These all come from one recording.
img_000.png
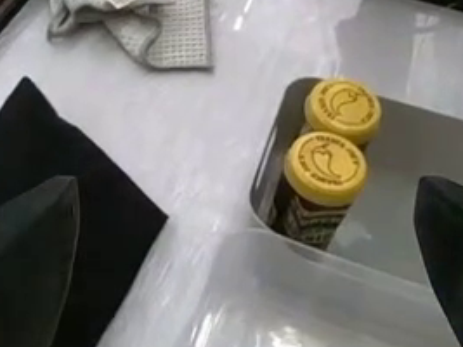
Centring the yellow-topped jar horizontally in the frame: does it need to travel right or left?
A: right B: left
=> B
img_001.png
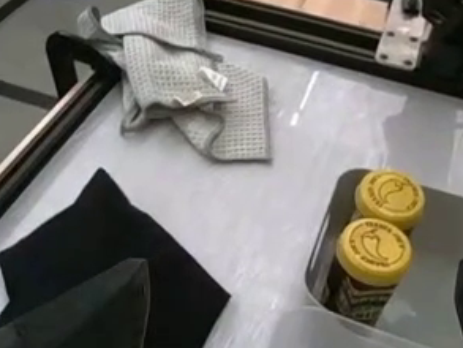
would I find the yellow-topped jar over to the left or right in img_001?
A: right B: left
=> A
